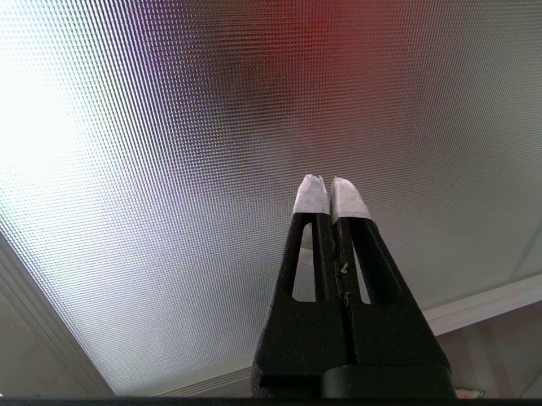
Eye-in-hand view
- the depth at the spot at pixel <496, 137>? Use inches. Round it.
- Roughly 11in from the viewpoint.
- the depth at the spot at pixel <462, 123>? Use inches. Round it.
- Roughly 11in from the viewpoint.
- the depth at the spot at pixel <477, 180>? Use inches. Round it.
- Roughly 12in from the viewpoint.
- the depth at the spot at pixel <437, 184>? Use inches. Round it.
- Roughly 12in from the viewpoint.
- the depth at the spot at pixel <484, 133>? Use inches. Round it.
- Roughly 11in from the viewpoint.
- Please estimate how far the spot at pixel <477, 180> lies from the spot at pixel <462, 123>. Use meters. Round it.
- Around 0.06m, point to point.
